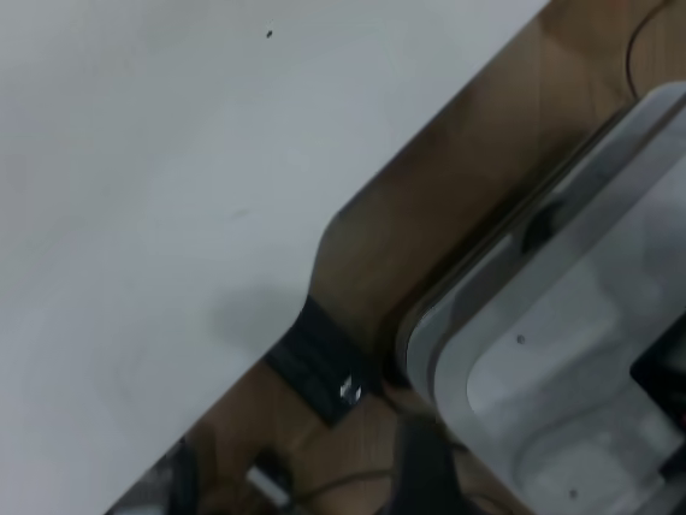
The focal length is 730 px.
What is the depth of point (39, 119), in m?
0.37
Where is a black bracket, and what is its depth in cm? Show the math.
Position in the image: (318, 361)
Opposite edges: (296, 391), (350, 339)
Size in pixels = sqrt((350 - 296)**2 + (391 - 339)**2) = 75 px
True size ~ 11.9 cm
Depth = focal length * true size / size in pixels = 730 * 11.9 / 75 = 115.8 cm
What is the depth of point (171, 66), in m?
0.38
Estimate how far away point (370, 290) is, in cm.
118.2
